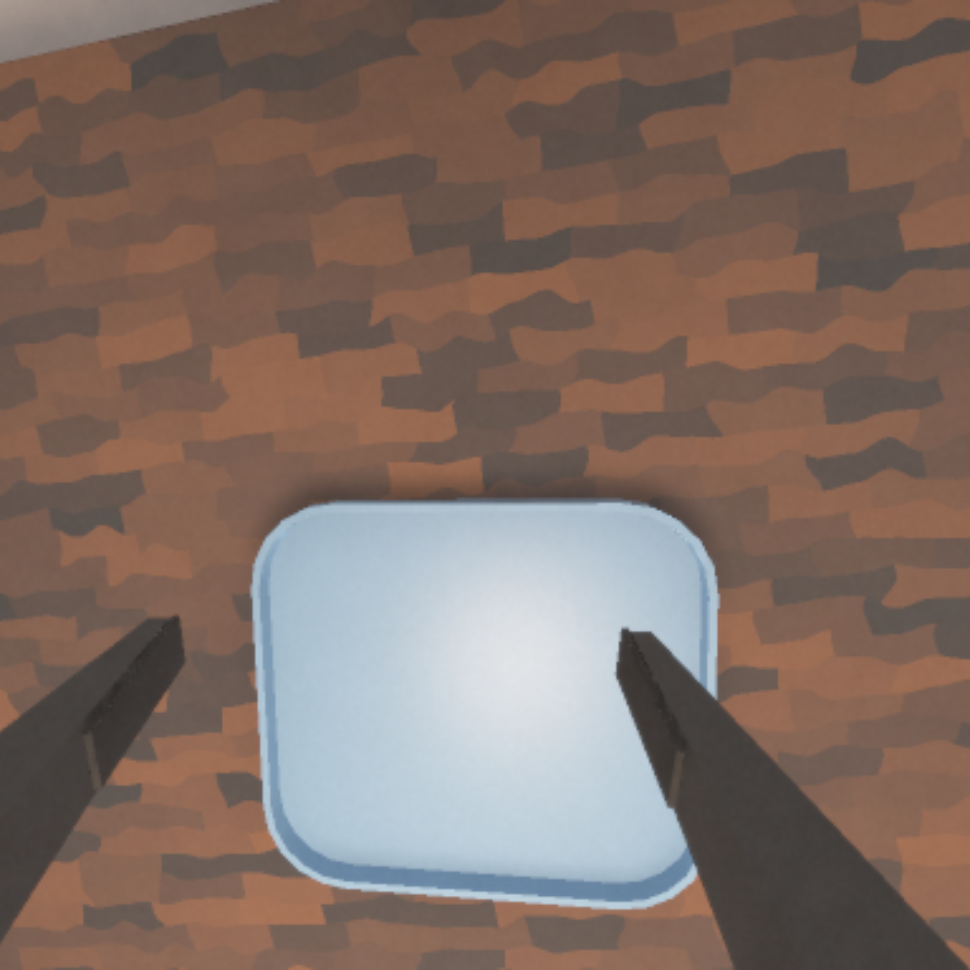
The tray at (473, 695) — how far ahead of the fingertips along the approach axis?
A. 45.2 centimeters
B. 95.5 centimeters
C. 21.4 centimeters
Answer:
C
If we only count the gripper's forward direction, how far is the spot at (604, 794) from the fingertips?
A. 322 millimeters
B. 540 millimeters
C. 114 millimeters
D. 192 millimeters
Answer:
D
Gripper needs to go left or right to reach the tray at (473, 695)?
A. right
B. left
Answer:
A
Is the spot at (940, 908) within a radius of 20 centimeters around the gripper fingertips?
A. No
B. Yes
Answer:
A
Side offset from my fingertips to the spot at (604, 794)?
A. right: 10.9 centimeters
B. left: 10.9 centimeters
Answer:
A
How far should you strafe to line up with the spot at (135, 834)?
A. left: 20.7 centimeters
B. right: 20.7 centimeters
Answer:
A
